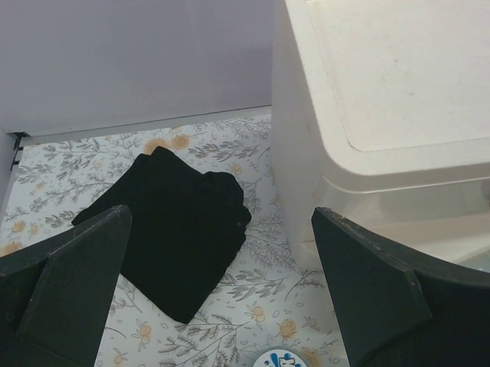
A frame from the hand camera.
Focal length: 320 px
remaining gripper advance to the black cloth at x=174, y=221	14.3 centimetres
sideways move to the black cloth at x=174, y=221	6.5 centimetres left
